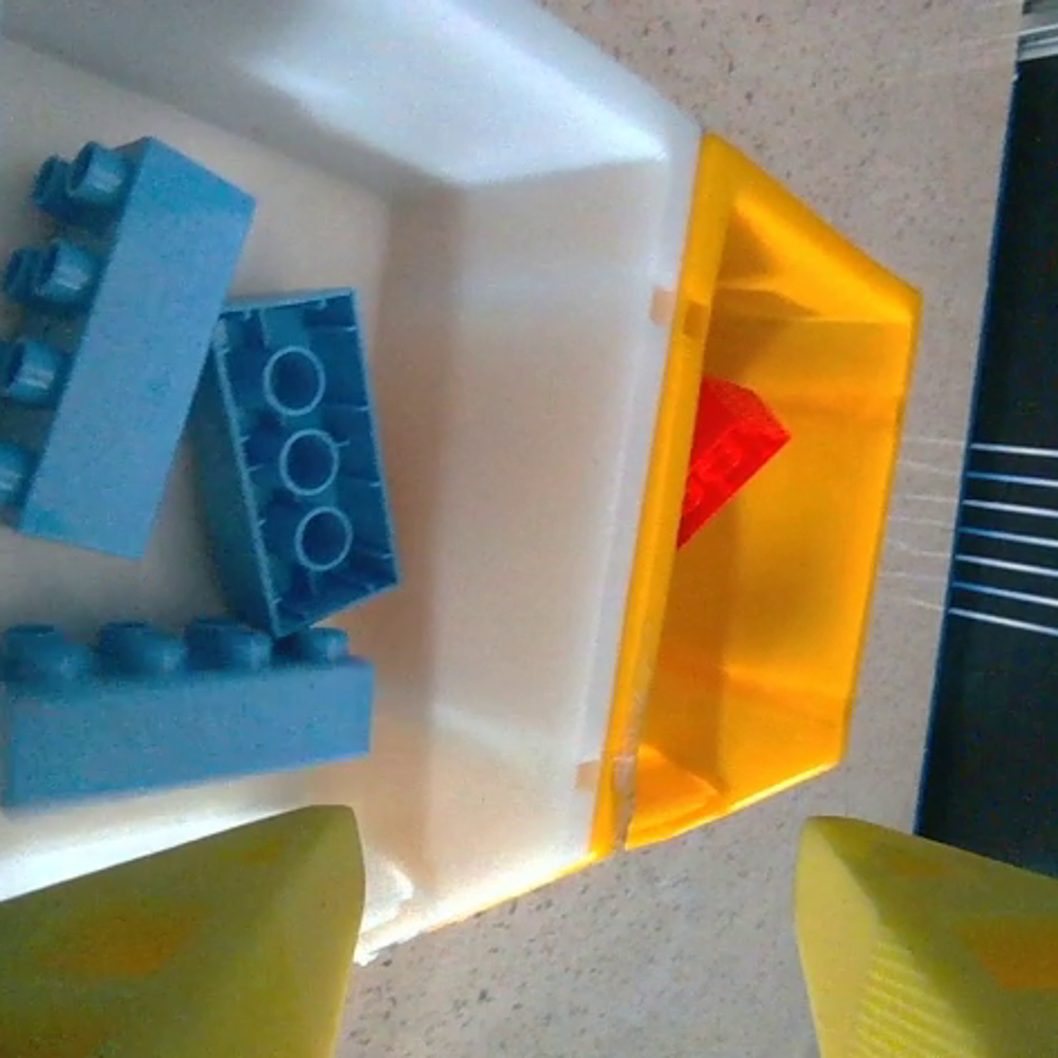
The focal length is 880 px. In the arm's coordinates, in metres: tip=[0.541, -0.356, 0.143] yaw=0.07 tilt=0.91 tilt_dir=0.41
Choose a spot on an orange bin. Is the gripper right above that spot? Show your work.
Orange bin: pixel (834, 449)
Spot straight below the gripper: (166, 660)
Gap right in the picture ≈ 0.181 m
Gap up in the picture ≈ 0.026 m
Picture right, in the arm's axes = (cos(yaw), sin(yaw)) = (cos(0.07), sin(0.07)) = (0.998, 0.070)
Picture up, in the arm's axes = (-sin(yaw), cos(yaw)) = (-0.070, 0.998)
Move = gap right × picture right + gap up × picture up = 0.181 × (0.998, 0.070) + 0.026 × (-0.070, 0.998) = (0.179, 0.039) m
Target = tip + move = (0.541, -0.356) + (0.179, 0.039) = (0.720, -0.317) m
Distance to move = √(0.179² + 0.039²) = 0.183 m
Lined up (within 0.02 m)? 0.183 ≥ 0.02, so no
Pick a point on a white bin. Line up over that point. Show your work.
White bin: pixel (521, 135)
Spot straight below the gripper: (166, 660)
Gap right in the picture ≈ 0.058 m
Gap up in the picture ≈ 0.092 m
Picture right, in the arm's axes = (cos(yaw), sin(yaw)) = (cos(0.07), sin(0.07)) = (0.998, 0.070)
Picture up, in the arm's axes = (-sin(yaw), cos(yaw)) = (-0.070, 0.998)
Move = gap right × picture right + gap up × picture up = 0.058 × (0.998, 0.070) + 0.092 × (-0.070, 0.998) = (0.051, 0.096) m
Target = tip + move = (0.541, -0.356) + (0.051, 0.096) = (0.592, -0.260) m
Distance to move = √(0.051² + 0.096²) = 0.109 m
Lined up to begin with (within 0.02 m)? 0.109 ≥ 0.02, so no
